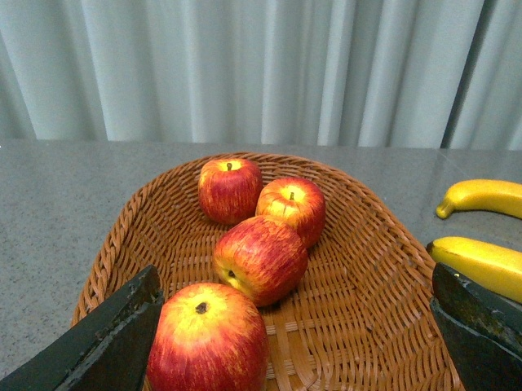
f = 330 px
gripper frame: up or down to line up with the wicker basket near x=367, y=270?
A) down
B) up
A) down
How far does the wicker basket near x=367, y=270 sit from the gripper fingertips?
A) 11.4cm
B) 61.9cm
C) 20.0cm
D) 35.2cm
C) 20.0cm
